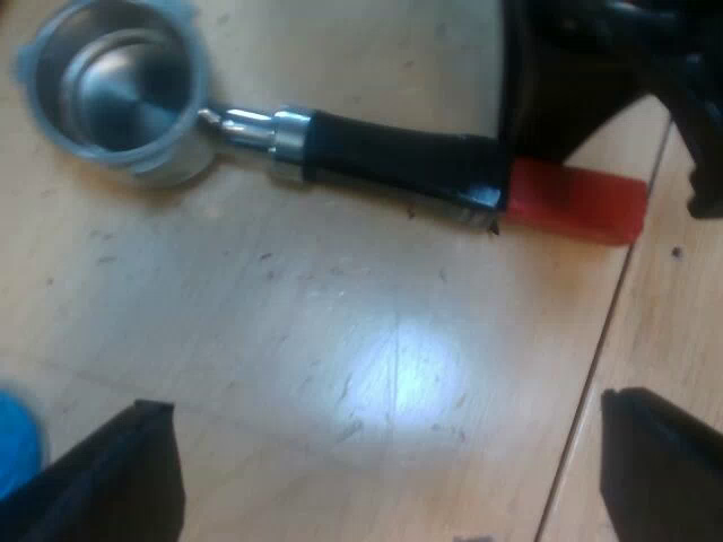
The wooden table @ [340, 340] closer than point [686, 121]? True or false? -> false
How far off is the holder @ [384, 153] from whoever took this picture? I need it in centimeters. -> 24.2 centimeters
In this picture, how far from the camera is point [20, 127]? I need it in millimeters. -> 257 millimeters
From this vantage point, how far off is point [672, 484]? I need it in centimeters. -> 9.7 centimeters
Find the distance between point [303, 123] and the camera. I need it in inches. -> 9.5 inches
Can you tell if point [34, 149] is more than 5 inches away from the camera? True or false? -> true
